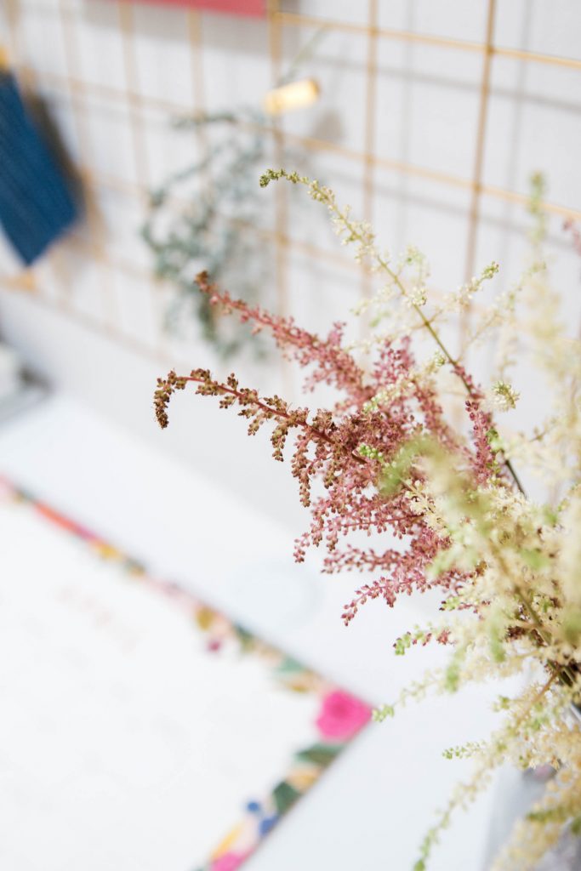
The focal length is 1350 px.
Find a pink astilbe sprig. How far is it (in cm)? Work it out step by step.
Position in the image: (343, 449)
Edges: (202, 275), (430, 585)
Size in pixels = √((430 - 202)² + (585 - 275)²) = 385 px
Physical size ≈ 12.0 cm
Depth = focal length · physical size / size in pixels = 1350 · 12.0 / 385 = 42.1 cm
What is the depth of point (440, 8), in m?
0.584
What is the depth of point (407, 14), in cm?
59.7
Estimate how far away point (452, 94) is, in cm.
59.8
